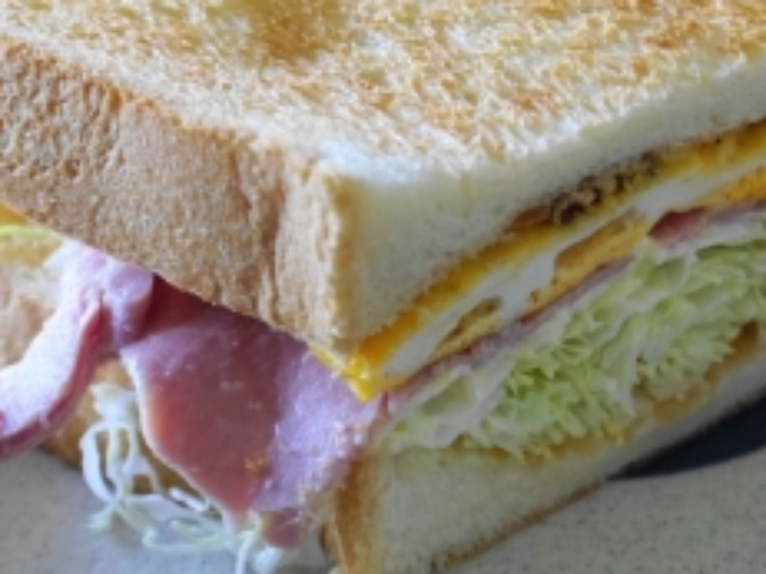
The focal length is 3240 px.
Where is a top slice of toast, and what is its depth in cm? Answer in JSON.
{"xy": [432, 38], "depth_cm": 38.4}
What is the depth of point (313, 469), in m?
0.355
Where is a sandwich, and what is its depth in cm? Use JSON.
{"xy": [452, 157], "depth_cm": 35.7}
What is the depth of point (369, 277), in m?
0.348
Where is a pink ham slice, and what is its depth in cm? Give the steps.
Position in the image: (243, 409)
Opposite edges: (147, 326), (329, 486)
Span in the image = √((329 - 147)² + (486 - 326)²) = 242 px
Real span ≈ 2.7 cm
Distance from the camera = focal length × real span / span in the image = 3240 × 2.7 / 242 = 36.1 cm
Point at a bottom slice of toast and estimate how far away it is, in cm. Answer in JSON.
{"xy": [475, 482], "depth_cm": 36.6}
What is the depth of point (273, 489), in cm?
35.6
